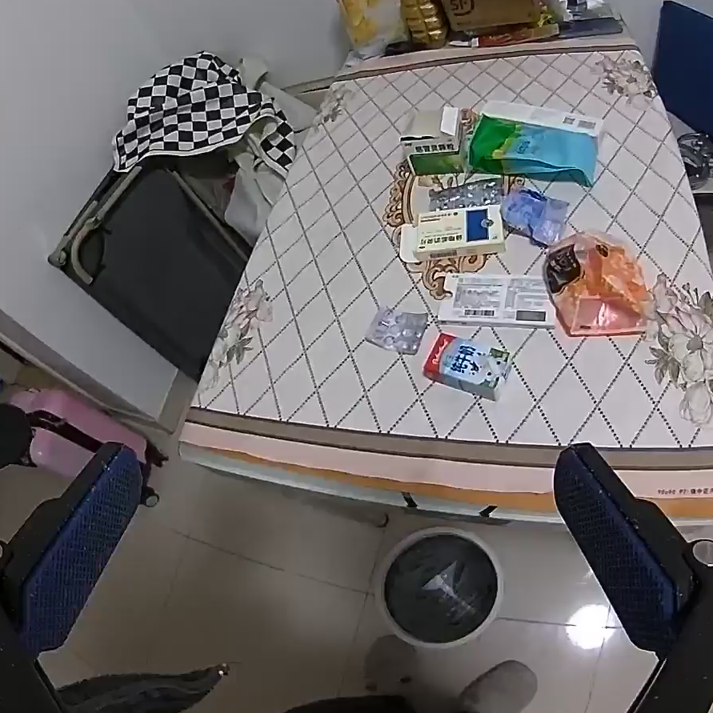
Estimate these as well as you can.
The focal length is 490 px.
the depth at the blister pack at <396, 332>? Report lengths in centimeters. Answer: 62.7 cm
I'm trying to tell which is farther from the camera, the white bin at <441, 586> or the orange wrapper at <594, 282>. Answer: the white bin
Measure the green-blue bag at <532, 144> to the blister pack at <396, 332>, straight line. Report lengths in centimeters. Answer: 35.7 cm
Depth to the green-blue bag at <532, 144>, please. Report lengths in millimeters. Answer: 680 mm
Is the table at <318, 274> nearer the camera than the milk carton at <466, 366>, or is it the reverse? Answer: the milk carton
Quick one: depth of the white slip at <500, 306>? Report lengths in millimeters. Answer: 590 mm
